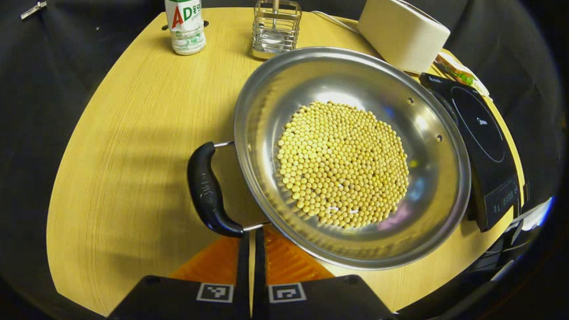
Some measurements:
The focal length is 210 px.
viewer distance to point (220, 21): 0.384 m
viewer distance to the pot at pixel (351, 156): 0.244 m
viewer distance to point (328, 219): 0.204 m
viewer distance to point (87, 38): 0.324 m
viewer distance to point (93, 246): 0.134 m
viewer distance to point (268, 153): 0.221 m
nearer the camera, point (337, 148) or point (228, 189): point (228, 189)
